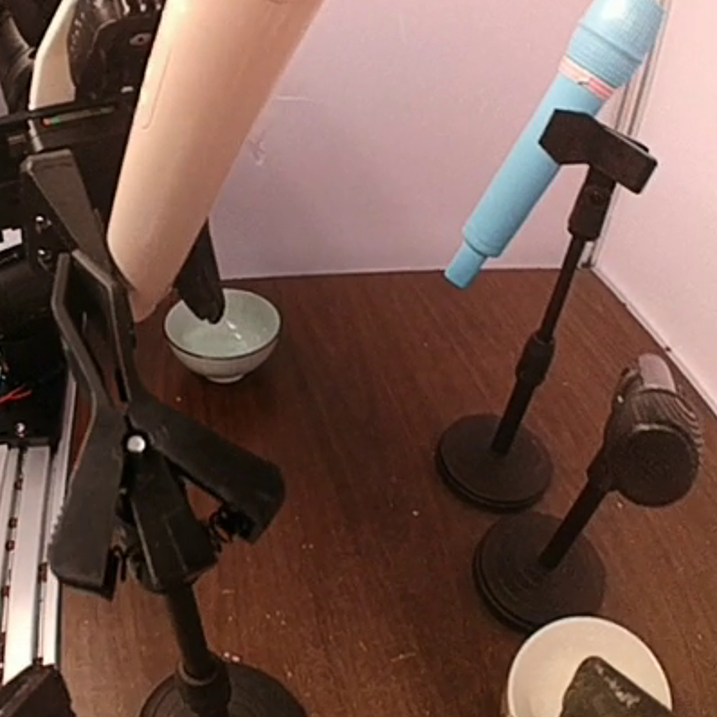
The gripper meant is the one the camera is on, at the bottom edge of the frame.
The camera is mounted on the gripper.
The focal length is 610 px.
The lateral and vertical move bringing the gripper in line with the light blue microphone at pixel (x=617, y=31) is 171 mm right and 154 mm up.
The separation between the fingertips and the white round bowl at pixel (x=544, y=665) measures 336 mm.
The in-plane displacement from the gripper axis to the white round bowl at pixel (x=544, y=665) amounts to 158 mm right and 231 mm down.
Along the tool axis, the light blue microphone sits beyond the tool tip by 264 mm.
